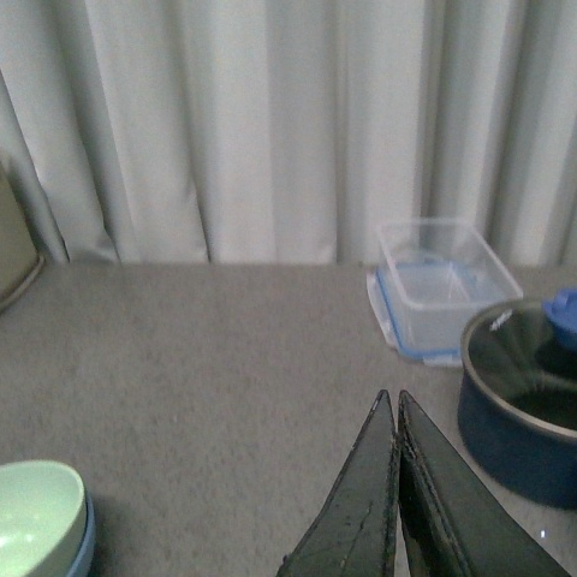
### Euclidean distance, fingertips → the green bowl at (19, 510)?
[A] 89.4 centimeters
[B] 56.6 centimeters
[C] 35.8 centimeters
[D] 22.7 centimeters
[C] 35.8 centimeters

